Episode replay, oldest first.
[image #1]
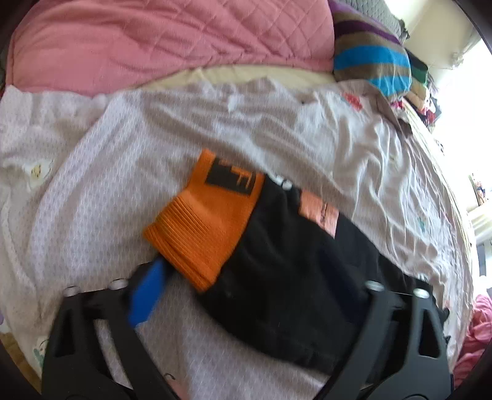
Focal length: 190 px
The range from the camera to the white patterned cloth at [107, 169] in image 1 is 105 mm.
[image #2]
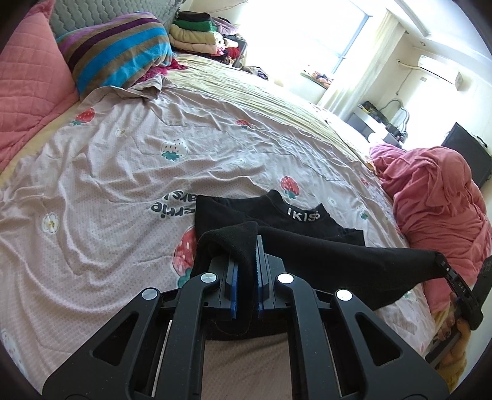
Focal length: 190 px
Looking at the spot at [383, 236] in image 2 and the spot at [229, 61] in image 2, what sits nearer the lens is the spot at [383, 236] in image 2.
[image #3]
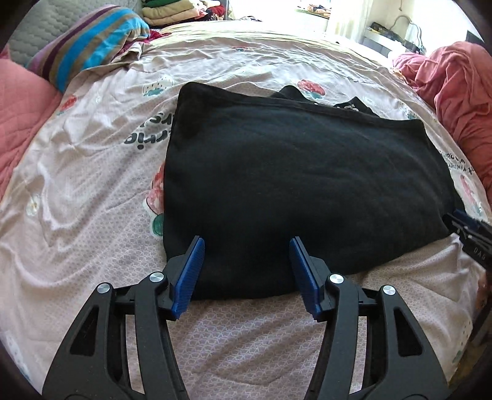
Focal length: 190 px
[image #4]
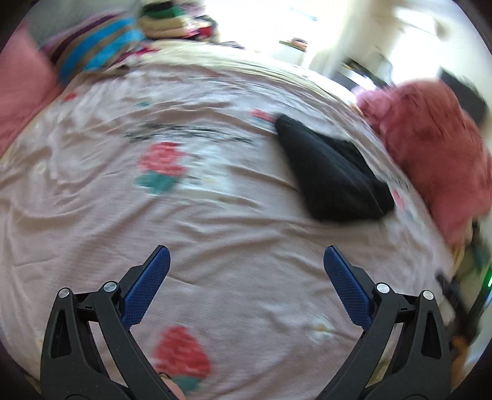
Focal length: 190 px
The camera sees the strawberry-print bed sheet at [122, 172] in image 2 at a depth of 275 mm.
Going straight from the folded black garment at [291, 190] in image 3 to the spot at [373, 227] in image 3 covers 75 mm.
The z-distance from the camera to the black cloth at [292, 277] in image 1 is 114 mm.
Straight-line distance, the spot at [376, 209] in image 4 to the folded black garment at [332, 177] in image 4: 108 mm.
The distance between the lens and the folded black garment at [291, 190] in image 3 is 136 mm.
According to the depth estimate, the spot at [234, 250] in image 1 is 110 mm from the camera.
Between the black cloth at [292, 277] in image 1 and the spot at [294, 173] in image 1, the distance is 86 mm.
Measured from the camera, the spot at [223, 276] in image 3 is 110 mm away.
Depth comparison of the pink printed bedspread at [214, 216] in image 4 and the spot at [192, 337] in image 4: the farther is the pink printed bedspread at [214, 216] in image 4.
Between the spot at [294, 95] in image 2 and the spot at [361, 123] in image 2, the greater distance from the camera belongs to the spot at [361, 123] in image 2.
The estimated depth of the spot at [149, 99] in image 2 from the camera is 459 mm.
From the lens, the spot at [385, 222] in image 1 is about 181 mm away.
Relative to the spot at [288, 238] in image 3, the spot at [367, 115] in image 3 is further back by 108 mm.
